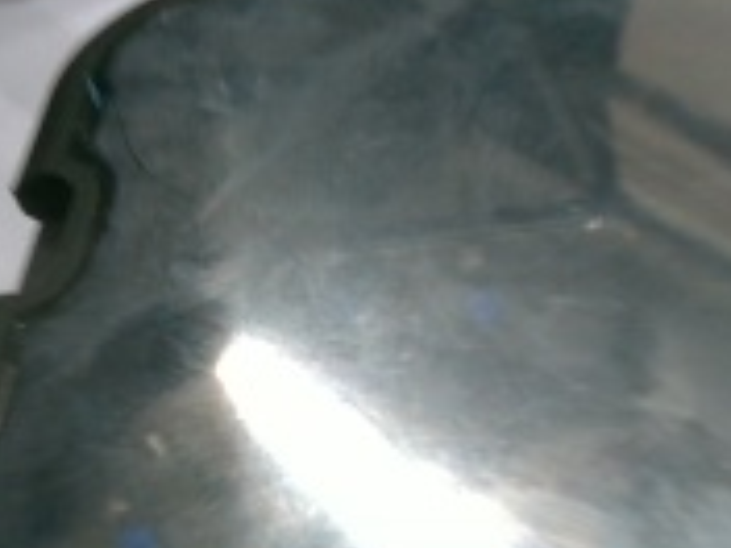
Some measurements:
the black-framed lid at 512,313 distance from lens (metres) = 0.059
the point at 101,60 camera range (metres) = 0.082
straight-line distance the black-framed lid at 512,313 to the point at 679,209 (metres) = 0.014
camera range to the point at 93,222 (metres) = 0.069
